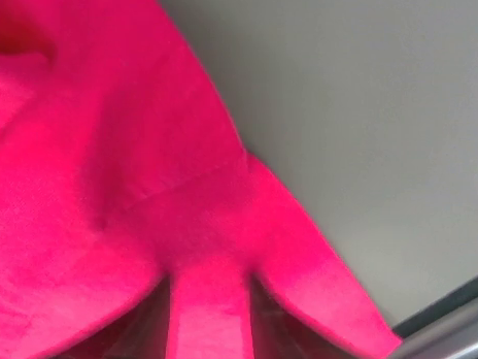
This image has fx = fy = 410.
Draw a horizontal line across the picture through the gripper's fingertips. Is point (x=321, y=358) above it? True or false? False.
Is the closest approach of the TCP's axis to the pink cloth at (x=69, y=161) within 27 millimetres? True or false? False.
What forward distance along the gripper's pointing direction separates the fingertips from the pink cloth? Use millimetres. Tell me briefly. 6 millimetres ahead.
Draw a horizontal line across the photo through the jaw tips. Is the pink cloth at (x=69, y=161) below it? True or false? False.
